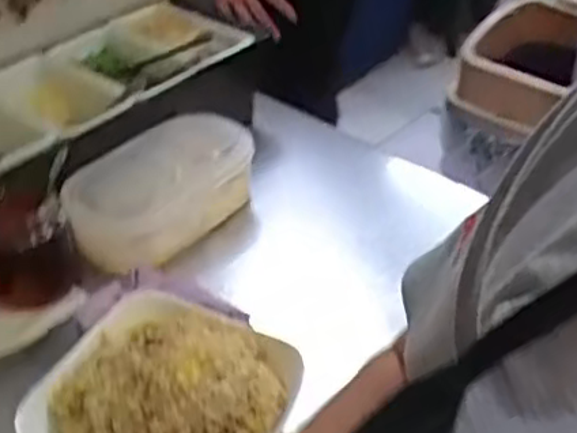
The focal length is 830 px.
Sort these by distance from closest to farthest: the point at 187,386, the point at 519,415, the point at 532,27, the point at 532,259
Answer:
the point at 519,415 → the point at 532,259 → the point at 187,386 → the point at 532,27

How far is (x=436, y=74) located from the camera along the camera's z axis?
6.325 feet

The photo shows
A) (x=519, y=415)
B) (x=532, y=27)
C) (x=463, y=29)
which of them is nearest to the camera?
(x=519, y=415)

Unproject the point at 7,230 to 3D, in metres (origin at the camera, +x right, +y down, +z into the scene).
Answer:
(-0.201, 0.010, 0.595)

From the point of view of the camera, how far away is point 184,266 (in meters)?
0.685

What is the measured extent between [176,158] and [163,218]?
0.055m

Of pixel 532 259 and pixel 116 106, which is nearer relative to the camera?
pixel 532 259

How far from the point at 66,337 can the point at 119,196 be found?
0.112 m

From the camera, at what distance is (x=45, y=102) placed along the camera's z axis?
67.4 centimetres

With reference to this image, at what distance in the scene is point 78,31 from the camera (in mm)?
695

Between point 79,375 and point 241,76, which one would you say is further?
point 241,76

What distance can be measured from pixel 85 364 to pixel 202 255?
0.574 feet

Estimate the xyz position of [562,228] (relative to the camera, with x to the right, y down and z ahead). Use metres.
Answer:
(0.084, 0.004, 0.257)

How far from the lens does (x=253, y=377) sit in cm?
51.4

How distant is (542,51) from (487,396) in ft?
4.011

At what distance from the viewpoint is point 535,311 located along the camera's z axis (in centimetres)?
24.6

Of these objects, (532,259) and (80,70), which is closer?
(532,259)

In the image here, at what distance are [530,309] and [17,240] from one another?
0.439m

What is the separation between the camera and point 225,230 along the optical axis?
0.708 m

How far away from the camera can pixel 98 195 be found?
63.5cm

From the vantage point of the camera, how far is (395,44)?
1.817 metres

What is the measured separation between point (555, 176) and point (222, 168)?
42.2 cm

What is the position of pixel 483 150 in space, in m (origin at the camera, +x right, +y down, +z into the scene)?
(0.304, -0.103, 1.300)
